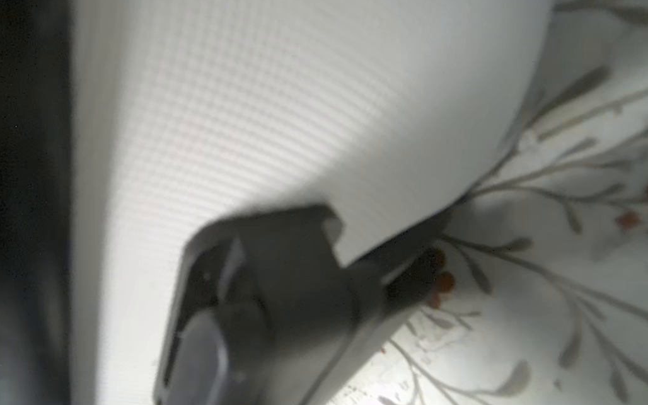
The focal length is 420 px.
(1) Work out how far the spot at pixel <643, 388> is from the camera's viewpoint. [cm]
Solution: about 8.7 cm
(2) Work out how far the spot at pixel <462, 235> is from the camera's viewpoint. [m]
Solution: about 0.111 m
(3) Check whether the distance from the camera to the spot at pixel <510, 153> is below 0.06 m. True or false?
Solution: false
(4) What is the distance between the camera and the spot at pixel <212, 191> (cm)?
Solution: about 5.5 cm
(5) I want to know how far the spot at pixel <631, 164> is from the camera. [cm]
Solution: about 8.6 cm
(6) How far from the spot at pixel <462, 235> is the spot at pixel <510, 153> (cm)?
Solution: about 2.0 cm
